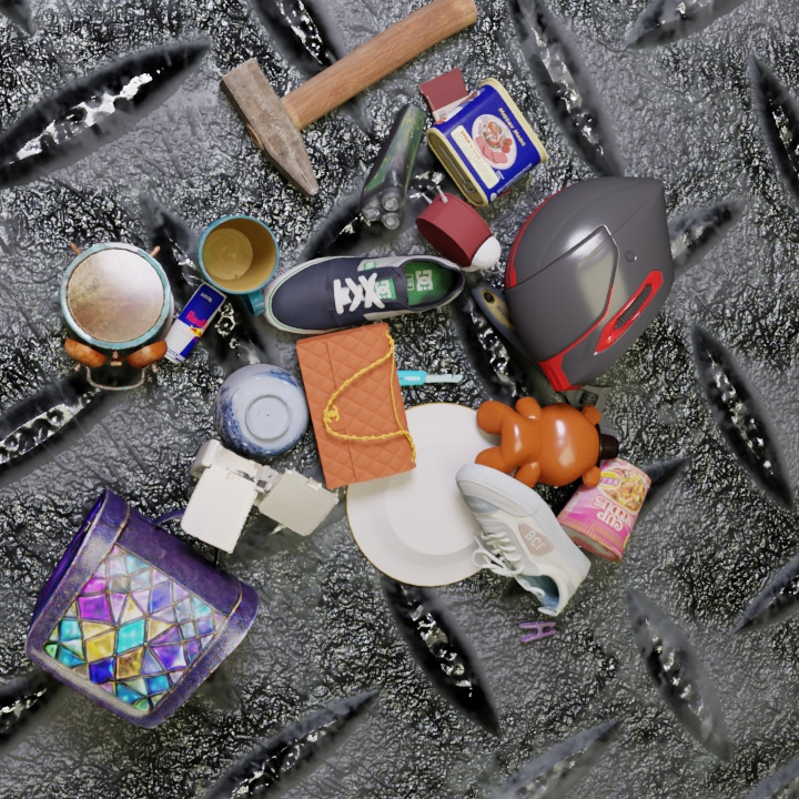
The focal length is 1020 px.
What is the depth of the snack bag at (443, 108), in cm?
120.2
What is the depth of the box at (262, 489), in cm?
108.8
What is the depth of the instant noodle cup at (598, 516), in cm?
126.9
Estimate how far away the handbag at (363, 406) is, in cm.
117.1
